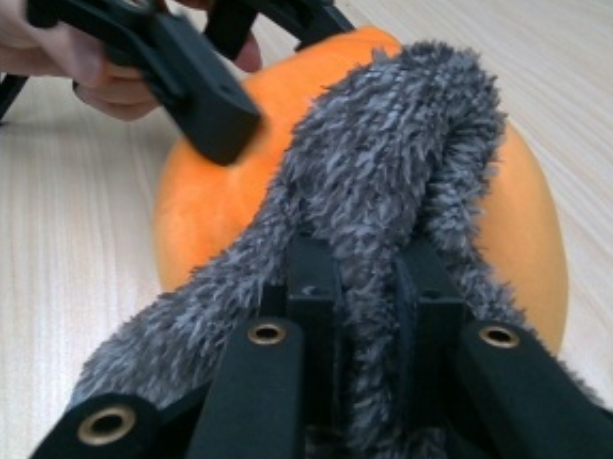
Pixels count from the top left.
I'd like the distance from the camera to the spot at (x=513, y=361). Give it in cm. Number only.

6.1

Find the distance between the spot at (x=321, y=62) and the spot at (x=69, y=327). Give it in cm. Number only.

15.8

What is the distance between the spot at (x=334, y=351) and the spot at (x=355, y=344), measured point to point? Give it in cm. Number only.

0.8

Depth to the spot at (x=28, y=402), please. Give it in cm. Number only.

18.1

